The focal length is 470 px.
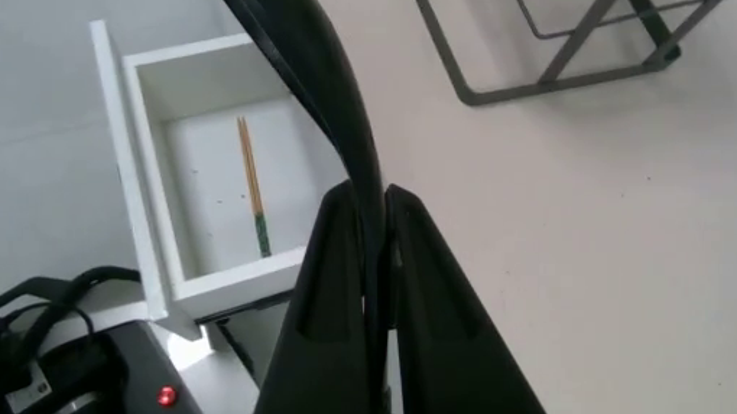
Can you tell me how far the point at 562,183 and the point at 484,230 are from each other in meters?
0.06

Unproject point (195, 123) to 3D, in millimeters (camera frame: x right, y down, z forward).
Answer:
(-261, -126, 691)

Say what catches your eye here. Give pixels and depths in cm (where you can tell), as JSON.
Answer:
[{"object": "black spoon", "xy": [298, 54]}, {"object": "drawer", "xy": [146, 126], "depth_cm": 54.8}]

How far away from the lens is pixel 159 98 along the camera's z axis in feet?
2.10

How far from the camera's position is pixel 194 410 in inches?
27.24

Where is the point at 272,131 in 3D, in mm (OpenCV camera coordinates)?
(-146, -112, 698)

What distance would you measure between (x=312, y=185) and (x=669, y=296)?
0.49 meters

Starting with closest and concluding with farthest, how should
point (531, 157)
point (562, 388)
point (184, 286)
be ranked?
point (562, 388)
point (531, 157)
point (184, 286)

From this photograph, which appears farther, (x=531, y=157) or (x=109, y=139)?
(x=109, y=139)

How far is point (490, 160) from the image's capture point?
26.8 cm

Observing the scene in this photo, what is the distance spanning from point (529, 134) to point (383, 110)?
0.09m

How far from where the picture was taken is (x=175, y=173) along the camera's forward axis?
0.67 meters

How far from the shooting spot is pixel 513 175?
0.877 feet

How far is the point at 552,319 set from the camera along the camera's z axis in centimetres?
24.1

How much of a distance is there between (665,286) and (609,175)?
0.07m

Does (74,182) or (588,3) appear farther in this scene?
(74,182)

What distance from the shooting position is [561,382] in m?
0.23

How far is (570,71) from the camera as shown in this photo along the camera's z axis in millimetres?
298
